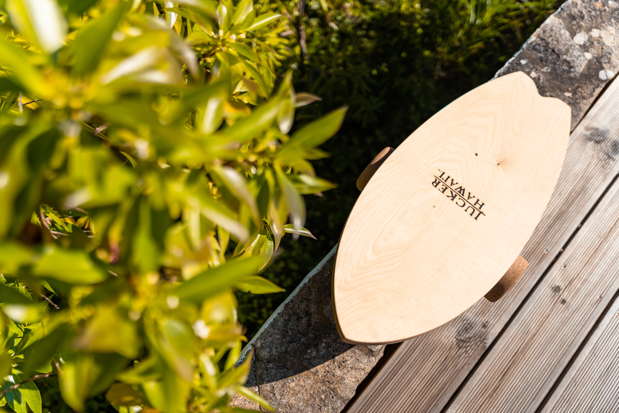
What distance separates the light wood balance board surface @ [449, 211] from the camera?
Approximately 89.1 centimetres
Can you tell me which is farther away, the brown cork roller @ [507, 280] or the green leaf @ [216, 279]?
The brown cork roller
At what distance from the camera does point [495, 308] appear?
Approximately 101.8 centimetres
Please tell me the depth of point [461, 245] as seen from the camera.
Approximately 88.0 centimetres
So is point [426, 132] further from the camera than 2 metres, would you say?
No
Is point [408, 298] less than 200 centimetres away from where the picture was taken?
Yes
